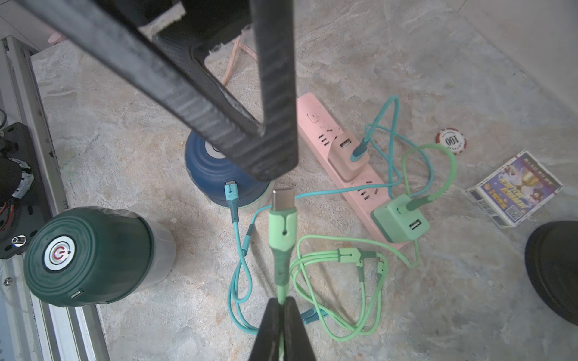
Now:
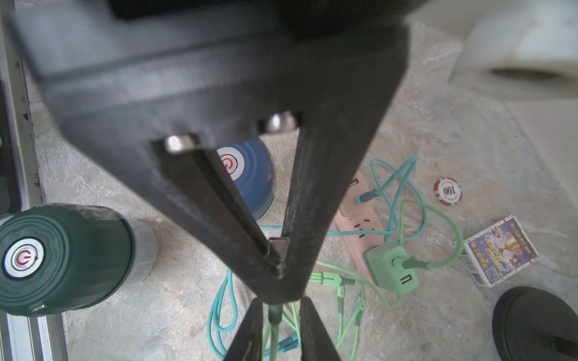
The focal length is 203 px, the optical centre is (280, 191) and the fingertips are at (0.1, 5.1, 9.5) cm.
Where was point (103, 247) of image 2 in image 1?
[123, 237]
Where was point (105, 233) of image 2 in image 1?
[125, 226]
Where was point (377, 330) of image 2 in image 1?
[401, 290]
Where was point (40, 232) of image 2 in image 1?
[70, 230]
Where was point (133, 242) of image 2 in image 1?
[151, 235]
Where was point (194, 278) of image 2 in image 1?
[212, 267]
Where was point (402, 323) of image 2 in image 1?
[425, 279]
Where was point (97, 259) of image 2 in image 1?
[120, 248]
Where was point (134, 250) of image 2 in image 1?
[153, 243]
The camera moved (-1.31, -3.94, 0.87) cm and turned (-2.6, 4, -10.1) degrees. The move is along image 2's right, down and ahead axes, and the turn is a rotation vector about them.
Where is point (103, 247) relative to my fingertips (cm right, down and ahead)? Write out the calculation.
In image 1: (123, 237)
Lens distortion: small
Corrected for the turn = (123, 237) rotated by (2.6, -4, 10.1) degrees = (95, 199)
Disparity in y = 199 - 247 = -48 px
Pixels from centre = 199 - 191 = 8 px
Depth = (focal length * move down - pixels from centre * move ahead) / disparity = (203 * (-3.94) - 8 * 0.87) / (-48) = (-799.82 - 6.96) / (-48) = -806.78 / (-48) = 16.8 cm
Right of the camera: about -14.7 cm
Down from the camera: about 4.3 cm
From the fingertips = (right, down, depth) - fingertips = (-14.7, 4.3, 16.8) - (0.1, 5.1, 9.5) = (-14.8, -0.8, 7.3) cm
Between the fingers? no
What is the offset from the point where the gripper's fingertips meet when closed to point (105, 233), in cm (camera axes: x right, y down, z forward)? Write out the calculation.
In image 1: (125, 226)
Lens distortion: small
Corrected for the turn = (125, 226) rotated by (2.6, -4, 10.1) degrees = (99, 188)
Disparity in y = 188 - 233 = -45 px
Pixels from centre = 188 - 191 = -3 px
Depth = (focal length * move down - pixels from centre * move ahead) / disparity = (203 * (-3.94) - (-3) * 0.87) / (-45) = (-799.82 - (-2.61)) / (-45) = -797.21 / (-45) = 17.7 cm
Right of the camera: about -15.3 cm
Down from the camera: about 3.4 cm
From the fingertips = (right, down, depth) - fingertips = (-15.3, 3.4, 17.7) - (0.1, 5.1, 9.5) = (-15.4, -1.7, 8.2) cm
Between the fingers? no
